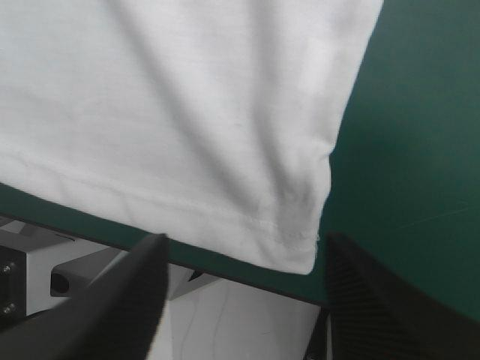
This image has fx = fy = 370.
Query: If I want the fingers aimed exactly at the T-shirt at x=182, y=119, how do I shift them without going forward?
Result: left: 2.6cm / up: 3.4cm
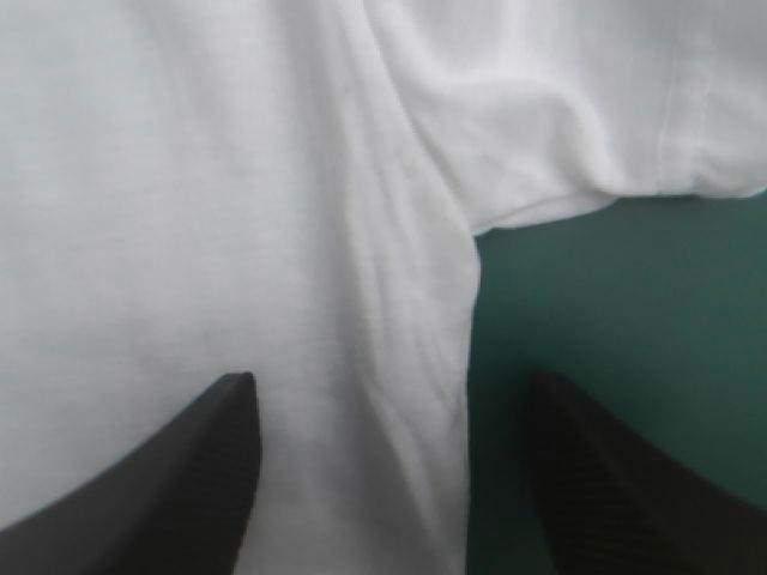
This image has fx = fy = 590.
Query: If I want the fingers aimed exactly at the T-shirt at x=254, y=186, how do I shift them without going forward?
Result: left: 2.8cm / up: 4.4cm
